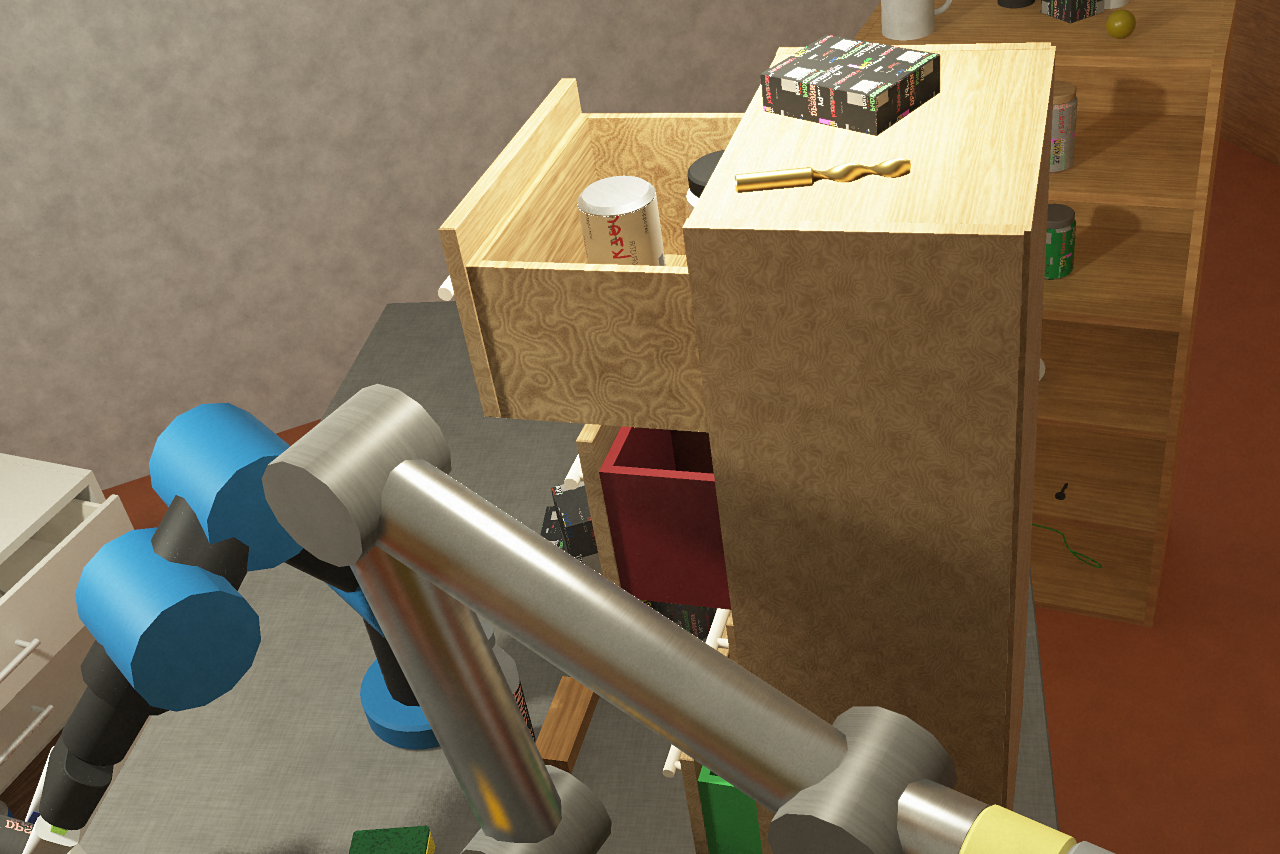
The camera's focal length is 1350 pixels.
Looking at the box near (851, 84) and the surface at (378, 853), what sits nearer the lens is the box near (851, 84).
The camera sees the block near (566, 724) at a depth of 1.35 m.
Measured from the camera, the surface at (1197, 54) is 1.96 m away.
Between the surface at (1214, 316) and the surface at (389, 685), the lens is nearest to the surface at (389, 685).
